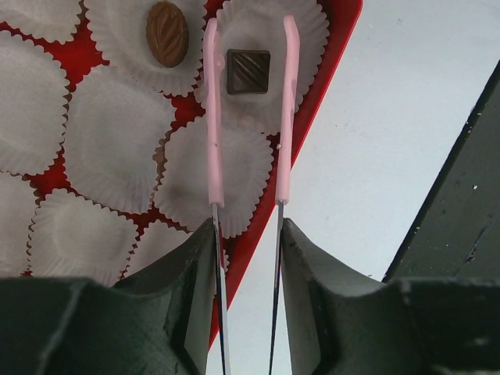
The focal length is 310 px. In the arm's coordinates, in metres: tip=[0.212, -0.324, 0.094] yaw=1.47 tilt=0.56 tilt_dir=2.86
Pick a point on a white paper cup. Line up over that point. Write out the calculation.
White paper cup: at (119, 119)
Going straight down, the gripper lands at: (239, 184)
Error right in the picture ≈ -0.075 m
Error up in the picture ≈ 0.046 m
Picture right, in the arm's axes = (cos(yaw), sin(yaw)) = (cos(1.47), sin(1.47)) = (0.101, 0.995)
Picture up, in the arm's axes = (-sin(yaw), cos(yaw)) = (-0.995, 0.101)
Move = error right · picture right + error up · picture up = -0.075 · (0.101, 0.995) + 0.046 · (-0.995, 0.101) = (-0.053, -0.070) m
Goal = tip + move = (0.212, -0.324) + (-0.053, -0.070) = (0.159, -0.394) m
Length of the move = √((-0.053)² + (-0.070)²) = 0.088 m
Lined up to begin with (within 0.02 m)? 0.088 ≥ 0.02, so no
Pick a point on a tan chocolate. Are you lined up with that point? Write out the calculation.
Tan chocolate: at (167, 35)
Going straight down, the gripper lands at: (239, 184)
Error right in the picture ≈ -0.040 m
Error up in the picture ≈ 0.092 m
Picture right, in the arm's axes = (cos(yaw), sin(yaw)) = (cos(1.47), sin(1.47)) = (0.101, 0.995)
Picture up, in the arm's axes = (-sin(yaw), cos(yaw)) = (-0.995, 0.101)
Move = error right · picture right + error up · picture up = -0.040 · (0.101, 0.995) + 0.092 · (-0.995, 0.101) = (-0.096, -0.031) m
Goal = tip + move = (0.212, -0.324) + (-0.096, -0.031) = (0.116, -0.355) m
Length of the move = √((-0.096)² + (-0.031)²) = 0.101 m
Lined up (within 0.02 m)? 0.101 ≥ 0.02, so no
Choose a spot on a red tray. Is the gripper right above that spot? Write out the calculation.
Red tray: at (79, 55)
Going straight down, the gripper lands at: (239, 184)
Error right in the picture ≈ -0.091 m
Error up in the picture ≈ 0.083 m
Picture right, in the arm's axes = (cos(yaw), sin(yaw)) = (cos(1.47), sin(1.47)) = (0.101, 0.995)
Picture up, in the arm's axes = (-sin(yaw), cos(yaw)) = (-0.995, 0.101)
Move = error right · picture right + error up · picture up = -0.091 · (0.101, 0.995) + 0.083 · (-0.995, 0.101) = (-0.092, -0.082) m
Goal = tip + move = (0.212, -0.324) + (-0.092, -0.082) = (0.120, -0.406) m
Length of the move = √((-0.092)² + (-0.082)²) = 0.123 m
Lined up (within 0.02 m)? 0.123 ≥ 0.02, so no
